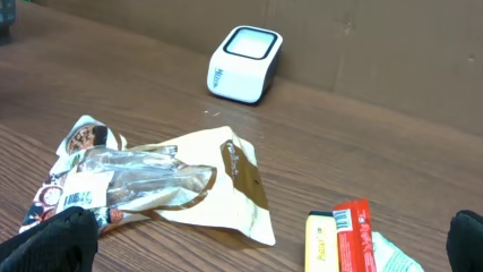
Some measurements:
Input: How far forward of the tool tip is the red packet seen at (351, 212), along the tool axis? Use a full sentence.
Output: Along the tool axis, the red packet sits beyond the tool tip by 7.2 in.
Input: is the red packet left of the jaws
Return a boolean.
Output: false
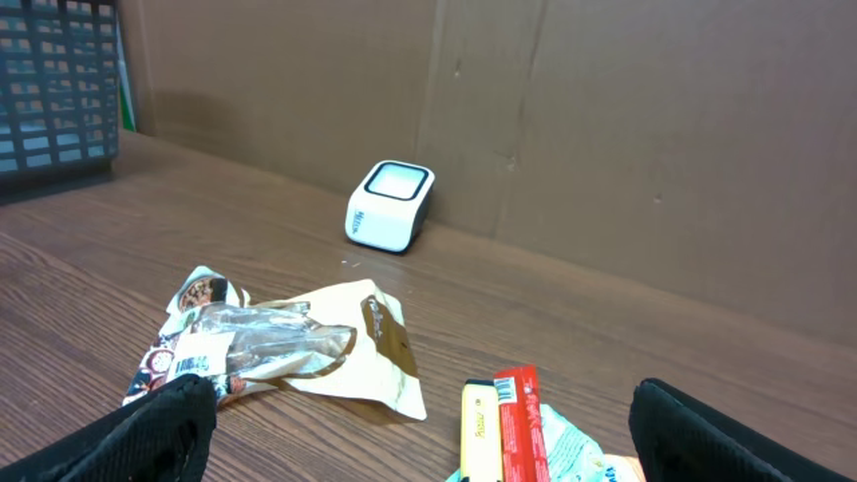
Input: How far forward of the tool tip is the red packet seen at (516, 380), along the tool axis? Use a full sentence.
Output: Along the tool axis, the red packet sits beyond the tool tip by 7.2 in.
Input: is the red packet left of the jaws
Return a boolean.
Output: false
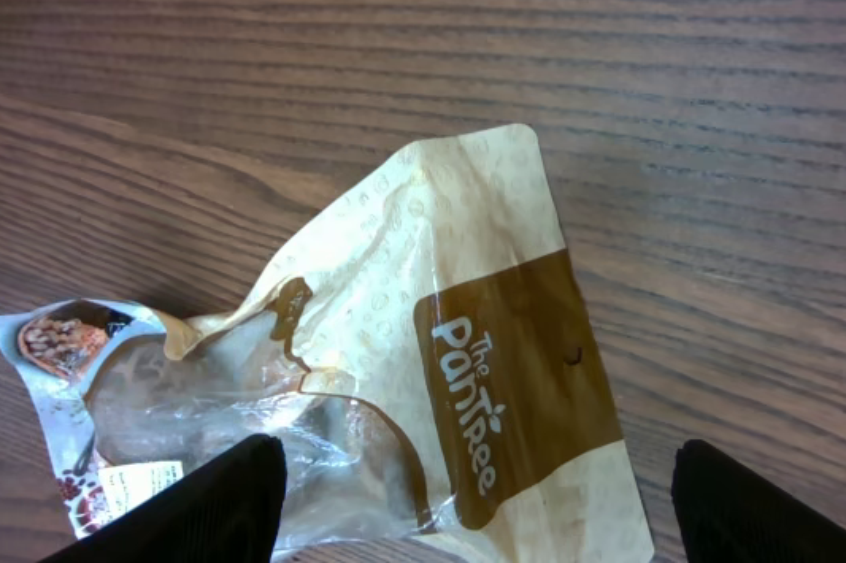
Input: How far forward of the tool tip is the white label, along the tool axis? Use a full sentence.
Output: Along the tool axis, the white label sits beyond the tool tip by 2.7 in.
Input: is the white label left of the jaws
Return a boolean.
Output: true
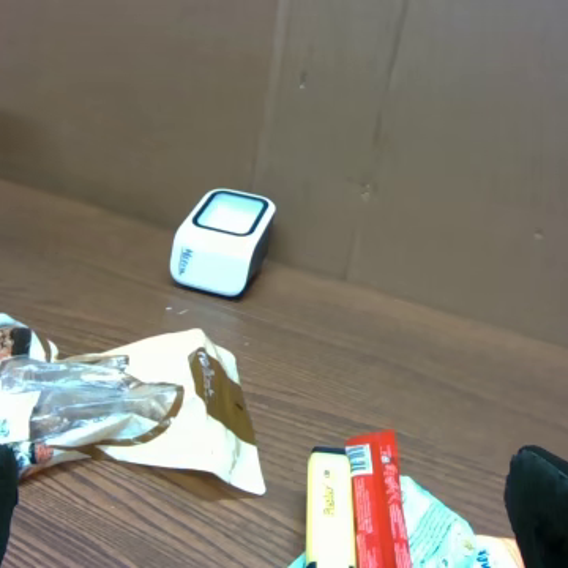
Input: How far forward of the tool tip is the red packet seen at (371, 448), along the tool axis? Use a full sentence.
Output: Along the tool axis, the red packet sits beyond the tool tip by 7.2 in.
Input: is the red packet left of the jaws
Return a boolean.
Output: false
